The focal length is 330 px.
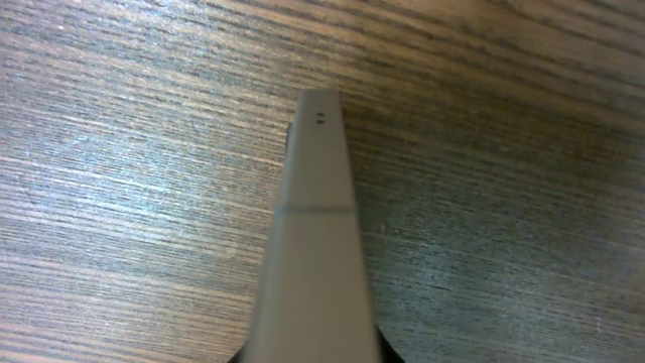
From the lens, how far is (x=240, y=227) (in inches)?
3.66

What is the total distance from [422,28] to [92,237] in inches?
4.12

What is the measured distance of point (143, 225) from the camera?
0.305 feet

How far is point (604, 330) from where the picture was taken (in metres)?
0.111

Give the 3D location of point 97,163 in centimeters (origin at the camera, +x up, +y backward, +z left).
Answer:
(0.5, -8.4, 5.9)

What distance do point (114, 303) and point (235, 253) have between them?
4.8 cm

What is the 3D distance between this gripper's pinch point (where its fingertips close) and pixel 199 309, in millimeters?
43

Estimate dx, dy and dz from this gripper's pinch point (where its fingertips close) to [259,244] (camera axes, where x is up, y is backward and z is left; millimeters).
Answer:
(16, 0, 18)

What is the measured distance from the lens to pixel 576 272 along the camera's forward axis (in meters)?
0.100

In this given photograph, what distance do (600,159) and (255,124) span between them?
0.288 feet

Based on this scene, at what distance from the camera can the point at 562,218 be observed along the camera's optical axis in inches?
3.58

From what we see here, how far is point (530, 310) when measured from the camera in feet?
0.352

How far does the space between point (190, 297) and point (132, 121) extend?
5.9 centimetres

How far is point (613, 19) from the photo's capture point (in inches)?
2.69

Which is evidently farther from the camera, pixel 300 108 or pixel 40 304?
pixel 40 304

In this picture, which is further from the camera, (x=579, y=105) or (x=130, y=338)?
(x=130, y=338)

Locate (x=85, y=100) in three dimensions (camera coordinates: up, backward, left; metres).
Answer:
(0.019, -0.077, 0.056)

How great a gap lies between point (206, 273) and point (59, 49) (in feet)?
0.224

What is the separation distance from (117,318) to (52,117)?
70 millimetres

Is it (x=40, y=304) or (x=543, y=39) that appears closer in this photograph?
(x=543, y=39)

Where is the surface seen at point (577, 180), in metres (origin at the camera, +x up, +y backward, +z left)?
(0.000, -0.085, -0.067)

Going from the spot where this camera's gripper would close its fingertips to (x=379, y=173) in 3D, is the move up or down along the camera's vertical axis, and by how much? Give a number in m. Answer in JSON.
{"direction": "up", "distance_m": 0.036}

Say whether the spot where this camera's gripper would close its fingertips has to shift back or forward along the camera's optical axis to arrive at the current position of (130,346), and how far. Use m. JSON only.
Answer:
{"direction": "forward", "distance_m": 0.022}

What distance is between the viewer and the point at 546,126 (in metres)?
0.079

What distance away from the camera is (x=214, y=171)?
0.279 ft
